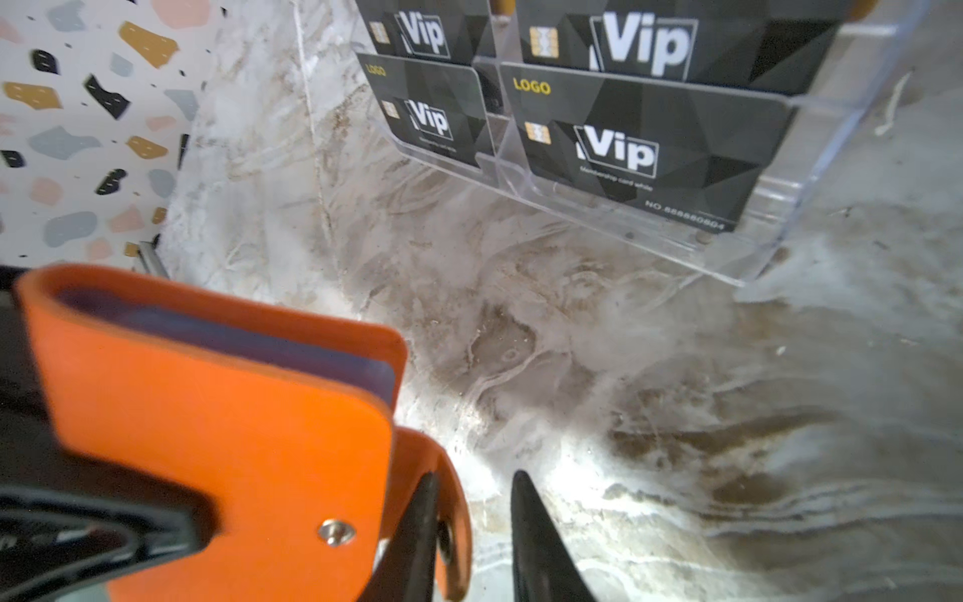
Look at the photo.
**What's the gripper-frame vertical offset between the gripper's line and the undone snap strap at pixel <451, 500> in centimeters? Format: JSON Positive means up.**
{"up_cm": -0.7}

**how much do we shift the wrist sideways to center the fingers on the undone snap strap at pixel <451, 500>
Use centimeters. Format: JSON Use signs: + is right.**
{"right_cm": -0.6}

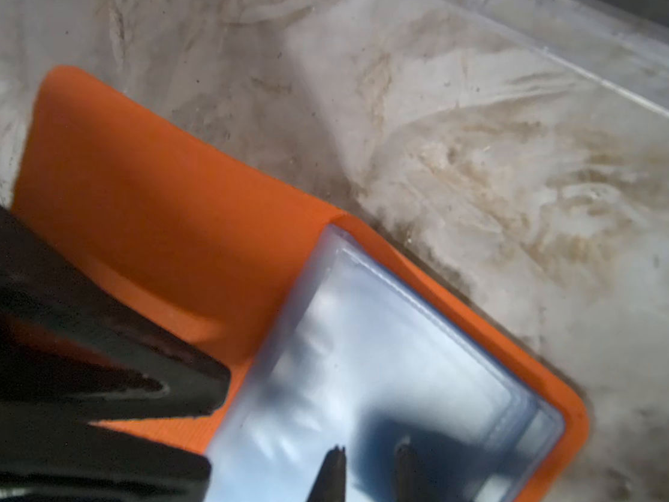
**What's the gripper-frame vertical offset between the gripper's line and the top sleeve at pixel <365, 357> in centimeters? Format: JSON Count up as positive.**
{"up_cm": 1.6}

